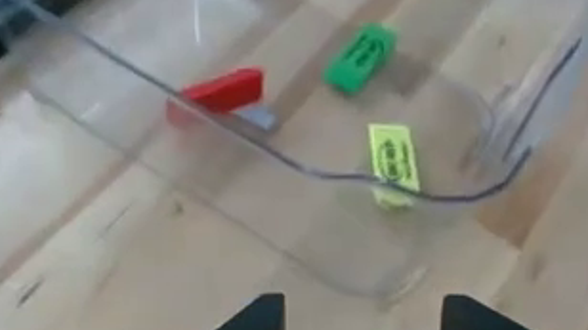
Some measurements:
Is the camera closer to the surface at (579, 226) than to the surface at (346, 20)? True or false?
true
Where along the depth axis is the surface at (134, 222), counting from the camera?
That's 28.9 centimetres.
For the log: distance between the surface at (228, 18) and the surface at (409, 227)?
That's roughly 16.3 centimetres.
